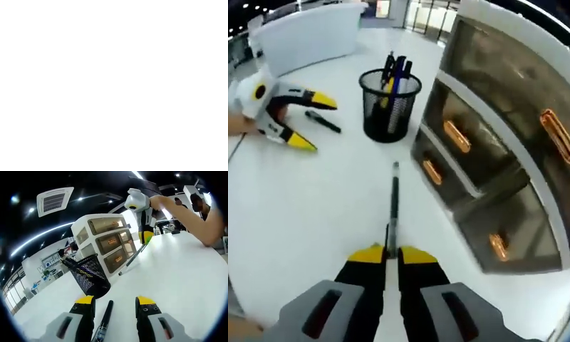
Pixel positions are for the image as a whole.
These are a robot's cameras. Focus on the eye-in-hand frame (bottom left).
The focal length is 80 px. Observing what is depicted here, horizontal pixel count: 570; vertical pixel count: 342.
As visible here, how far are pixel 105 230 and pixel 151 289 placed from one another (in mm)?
236

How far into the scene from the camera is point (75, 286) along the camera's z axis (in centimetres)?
30.1

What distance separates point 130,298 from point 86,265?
0.12 m

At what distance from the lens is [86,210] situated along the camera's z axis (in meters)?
2.76

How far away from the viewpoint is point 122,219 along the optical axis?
34.1 cm

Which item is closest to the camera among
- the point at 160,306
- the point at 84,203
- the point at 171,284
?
the point at 160,306

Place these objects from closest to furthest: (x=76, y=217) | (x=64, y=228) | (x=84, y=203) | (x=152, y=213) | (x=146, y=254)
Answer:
(x=152, y=213) < (x=146, y=254) < (x=84, y=203) < (x=76, y=217) < (x=64, y=228)

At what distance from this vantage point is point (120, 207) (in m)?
3.60

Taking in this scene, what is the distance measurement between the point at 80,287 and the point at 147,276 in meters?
0.17

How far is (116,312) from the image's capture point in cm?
11.3

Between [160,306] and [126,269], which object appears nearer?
[160,306]

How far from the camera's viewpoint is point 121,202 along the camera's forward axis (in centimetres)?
334.5

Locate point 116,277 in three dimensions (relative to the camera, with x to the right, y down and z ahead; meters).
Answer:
(0.002, 0.054, 0.238)

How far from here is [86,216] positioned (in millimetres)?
202

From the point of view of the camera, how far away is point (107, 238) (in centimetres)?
25.7

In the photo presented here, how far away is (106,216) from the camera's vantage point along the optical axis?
0.26 meters

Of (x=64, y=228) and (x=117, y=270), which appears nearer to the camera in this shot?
(x=117, y=270)

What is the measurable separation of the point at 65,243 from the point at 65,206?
10.240 feet

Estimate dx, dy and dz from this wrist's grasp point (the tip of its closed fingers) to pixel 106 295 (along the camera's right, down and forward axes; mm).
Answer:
(-19, 34, 46)

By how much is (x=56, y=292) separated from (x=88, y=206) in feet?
11.66

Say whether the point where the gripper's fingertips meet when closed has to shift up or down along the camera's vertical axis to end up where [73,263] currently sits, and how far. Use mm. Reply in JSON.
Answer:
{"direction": "up", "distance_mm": 43}

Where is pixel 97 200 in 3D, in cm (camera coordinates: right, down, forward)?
(-79.1, -262.4, 242.1)

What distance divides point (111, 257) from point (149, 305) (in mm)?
208

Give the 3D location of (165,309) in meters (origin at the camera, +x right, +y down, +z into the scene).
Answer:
(0.074, 0.072, 0.076)

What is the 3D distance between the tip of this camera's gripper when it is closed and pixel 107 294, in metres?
0.06

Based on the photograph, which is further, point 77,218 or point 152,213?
point 77,218

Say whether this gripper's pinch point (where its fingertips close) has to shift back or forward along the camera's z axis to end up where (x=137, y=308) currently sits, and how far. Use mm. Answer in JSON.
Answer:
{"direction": "back", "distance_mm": 44}
